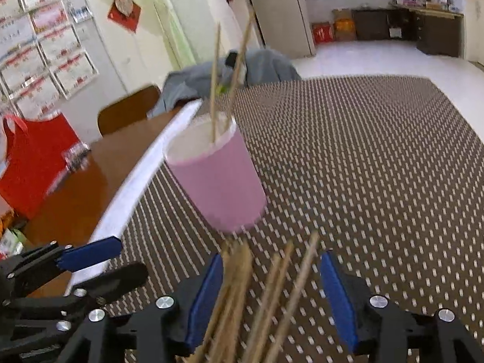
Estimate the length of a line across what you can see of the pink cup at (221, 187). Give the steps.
Real size ≈ 13.5 cm
Edges: (192, 122), (241, 230)
Size in the image = sqrt((241 - 192)^2 + (230 - 122)^2) = 119 px
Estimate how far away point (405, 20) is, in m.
2.745
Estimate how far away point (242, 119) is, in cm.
45.9
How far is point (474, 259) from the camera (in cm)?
17.2
